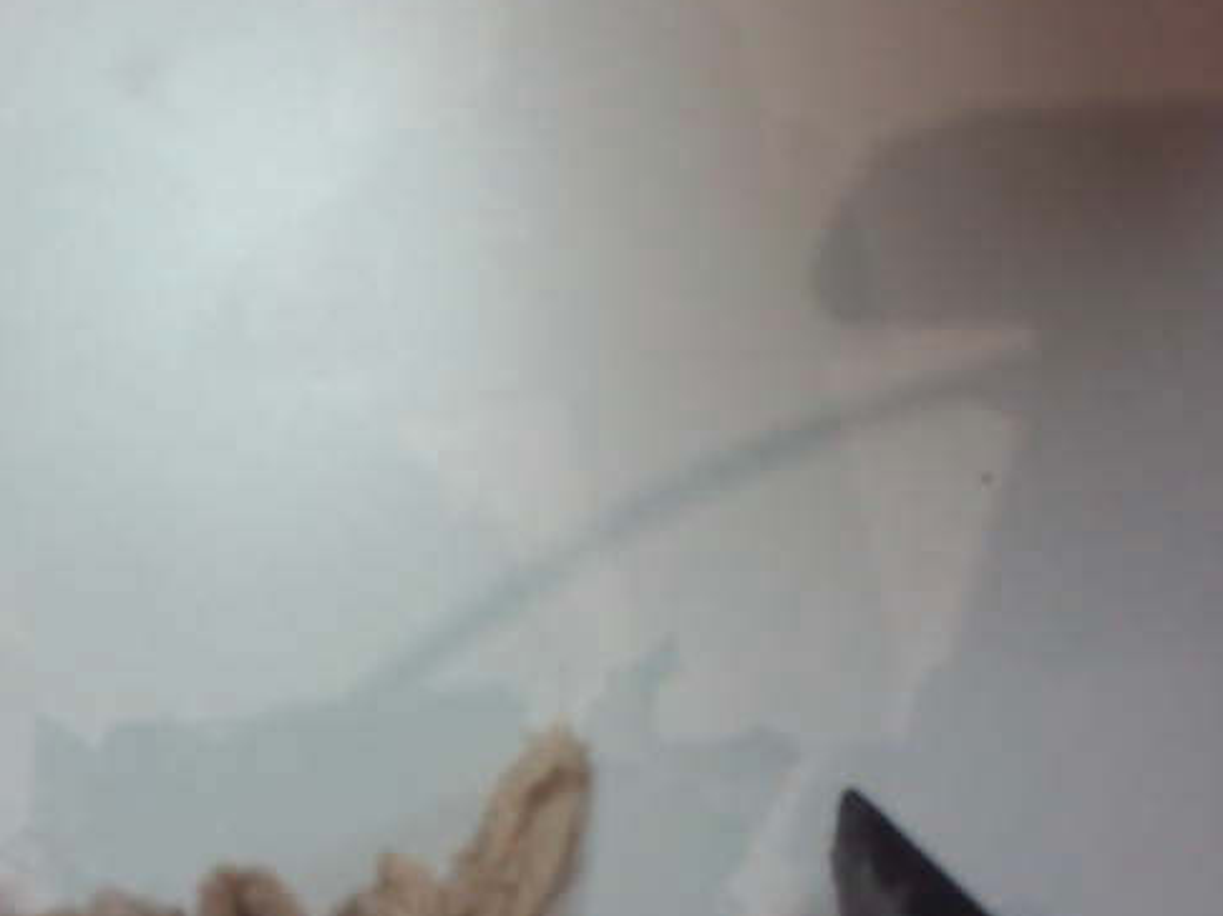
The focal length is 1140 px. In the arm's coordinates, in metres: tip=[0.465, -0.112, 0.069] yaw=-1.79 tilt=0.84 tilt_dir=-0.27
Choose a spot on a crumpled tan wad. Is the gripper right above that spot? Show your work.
Crumpled tan wad: at (406, 904)
Going straight down, the gripper lands at: (394, 836)
Error right in the image ≈ 0.002 m
Error up in the image ≈ -0.007 m
Image right, in the arm's axes = (cos(yaw), sin(yaw)) = (cos(-1.79), sin(-1.79)) = (-0.217, -0.976)
Image up, in the arm's axes = (-sin(yaw), cos(yaw)) = (0.976, -0.217)
Move = error right × image right + error up × image up = 0.002 × (-0.217, -0.976) + (-0.007) × (0.976, -0.217) = (-0.007, 0.000) m
New position = tip + move = (0.465, -0.112) + (-0.007, 0.000) = (0.458, -0.112) m
Length of the move = √((-0.007)² + 0.000²) = 0.007 m
Lined up (within 0.02 m)? 0.007 < 0.02, so yes
